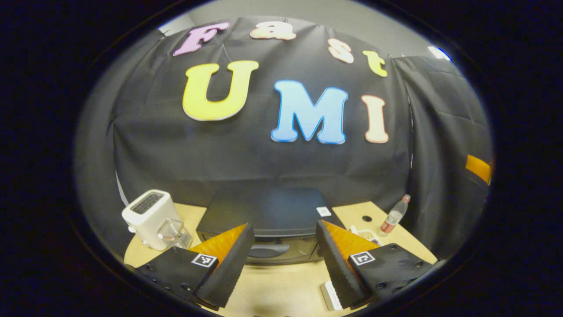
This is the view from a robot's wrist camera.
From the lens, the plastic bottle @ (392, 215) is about 35.6 centimetres away.
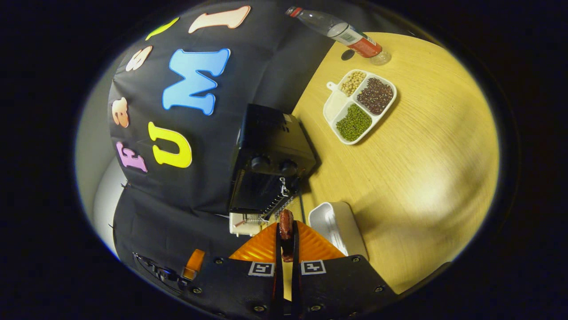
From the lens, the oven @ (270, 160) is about 28.5 centimetres away.
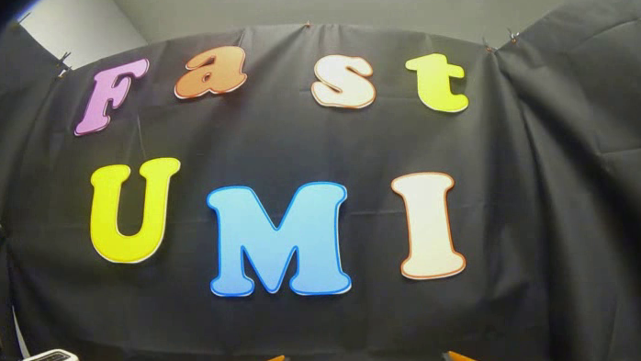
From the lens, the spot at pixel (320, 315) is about 61.6 centimetres away.
